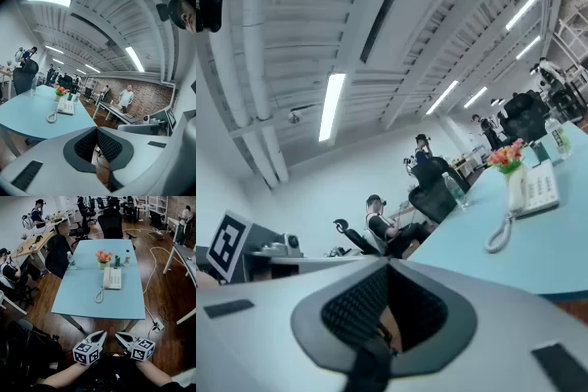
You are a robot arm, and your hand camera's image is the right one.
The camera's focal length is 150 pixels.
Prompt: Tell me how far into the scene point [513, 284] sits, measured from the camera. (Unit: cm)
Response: 25cm.

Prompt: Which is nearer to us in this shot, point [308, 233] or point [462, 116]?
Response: Point [308, 233].

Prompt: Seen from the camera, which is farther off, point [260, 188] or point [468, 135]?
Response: Point [468, 135].

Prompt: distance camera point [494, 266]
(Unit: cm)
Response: 33cm.

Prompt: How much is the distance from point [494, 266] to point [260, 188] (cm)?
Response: 333cm.

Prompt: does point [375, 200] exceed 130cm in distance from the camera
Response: Yes.

